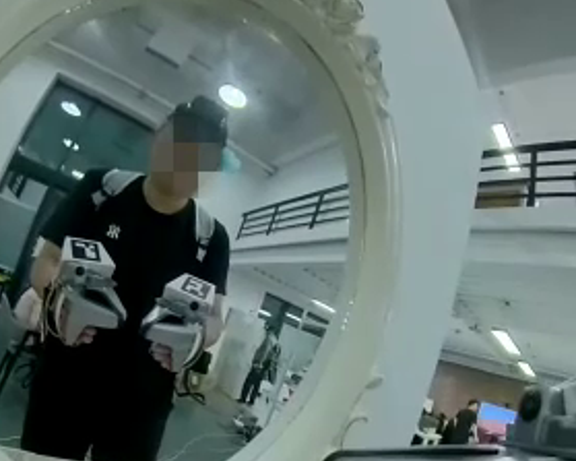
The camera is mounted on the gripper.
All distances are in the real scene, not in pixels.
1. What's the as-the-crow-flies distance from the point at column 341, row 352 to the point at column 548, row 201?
3.047 m
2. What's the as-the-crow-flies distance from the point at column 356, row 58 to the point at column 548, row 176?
3.141 m
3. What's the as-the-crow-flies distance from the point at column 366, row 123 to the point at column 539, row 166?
3.184 m
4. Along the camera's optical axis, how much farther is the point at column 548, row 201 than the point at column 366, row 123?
1.980 m
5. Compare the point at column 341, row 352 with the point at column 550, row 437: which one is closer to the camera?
the point at column 550, row 437
